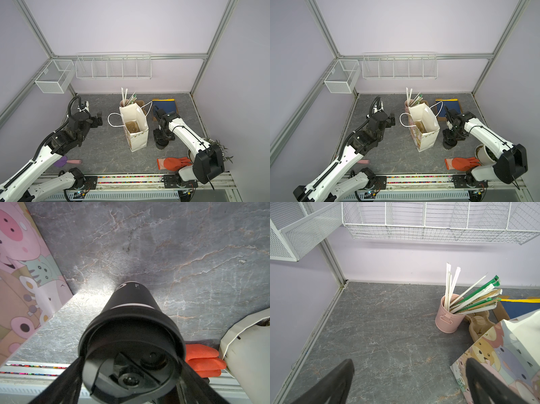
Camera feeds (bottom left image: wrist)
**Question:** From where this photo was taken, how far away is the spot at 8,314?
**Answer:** 0.092 m.

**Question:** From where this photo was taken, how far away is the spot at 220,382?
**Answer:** 0.305 m.

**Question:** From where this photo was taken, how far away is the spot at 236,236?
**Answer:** 0.158 m.

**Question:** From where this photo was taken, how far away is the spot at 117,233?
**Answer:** 0.150 m.

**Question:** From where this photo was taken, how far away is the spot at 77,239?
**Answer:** 0.151 m.

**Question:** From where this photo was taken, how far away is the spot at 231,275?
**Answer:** 0.180 m.

